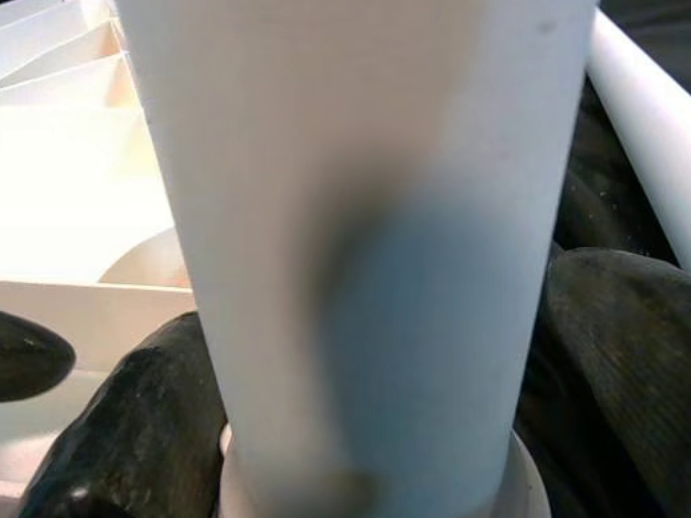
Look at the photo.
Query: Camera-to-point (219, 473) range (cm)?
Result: I'd say 7.5 centimeters.
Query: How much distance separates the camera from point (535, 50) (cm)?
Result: Roughly 4.5 centimeters.
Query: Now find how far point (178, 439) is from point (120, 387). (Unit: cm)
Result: Straight line: 1.0 centimeters.
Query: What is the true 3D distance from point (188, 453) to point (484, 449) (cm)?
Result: 3.6 centimeters or so.
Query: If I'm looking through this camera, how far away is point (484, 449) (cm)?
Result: It's 6.5 centimeters away.
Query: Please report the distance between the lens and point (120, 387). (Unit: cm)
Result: 6.8 centimeters or so.
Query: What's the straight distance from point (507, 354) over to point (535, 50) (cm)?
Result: That's roughly 3.2 centimeters.
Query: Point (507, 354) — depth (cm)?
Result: 6.0 centimeters from the camera.
